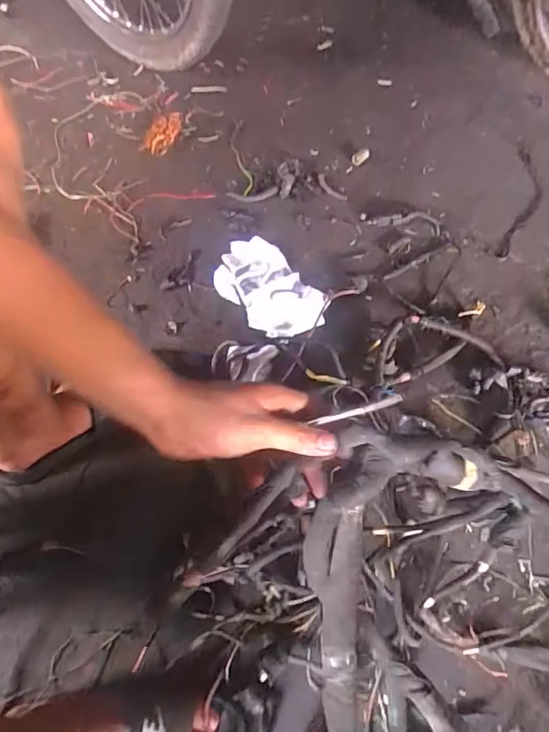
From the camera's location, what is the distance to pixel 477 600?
0.682m

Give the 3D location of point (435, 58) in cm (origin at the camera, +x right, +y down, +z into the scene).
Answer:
(40.8, -78.0, 125.4)

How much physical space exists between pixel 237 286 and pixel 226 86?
23.07 inches

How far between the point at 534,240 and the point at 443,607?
2.364ft

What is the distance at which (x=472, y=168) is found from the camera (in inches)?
41.20

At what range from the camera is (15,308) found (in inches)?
14.23

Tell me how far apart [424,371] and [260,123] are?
0.676m

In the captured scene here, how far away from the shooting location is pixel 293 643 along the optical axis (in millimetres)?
650

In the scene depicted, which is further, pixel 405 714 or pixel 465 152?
pixel 465 152

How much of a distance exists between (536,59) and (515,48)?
62 mm

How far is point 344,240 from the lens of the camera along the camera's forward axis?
0.963 metres

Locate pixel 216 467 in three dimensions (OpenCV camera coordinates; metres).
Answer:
(-0.086, 0.150, 0.733)

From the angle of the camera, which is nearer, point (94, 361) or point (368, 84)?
point (94, 361)

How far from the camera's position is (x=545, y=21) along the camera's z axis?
1.075 meters

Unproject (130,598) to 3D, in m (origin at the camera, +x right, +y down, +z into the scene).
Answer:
(-0.197, 0.316, 0.672)

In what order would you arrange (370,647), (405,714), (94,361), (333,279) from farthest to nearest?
(333,279) → (405,714) → (370,647) → (94,361)

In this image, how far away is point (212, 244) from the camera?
0.937 m

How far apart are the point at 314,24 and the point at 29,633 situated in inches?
56.05

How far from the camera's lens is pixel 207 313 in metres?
0.884

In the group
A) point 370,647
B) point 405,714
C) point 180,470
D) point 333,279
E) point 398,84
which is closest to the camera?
point 370,647

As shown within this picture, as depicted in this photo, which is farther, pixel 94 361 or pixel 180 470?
pixel 180 470

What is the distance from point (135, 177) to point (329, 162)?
402mm

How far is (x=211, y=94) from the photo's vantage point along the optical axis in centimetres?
114.3
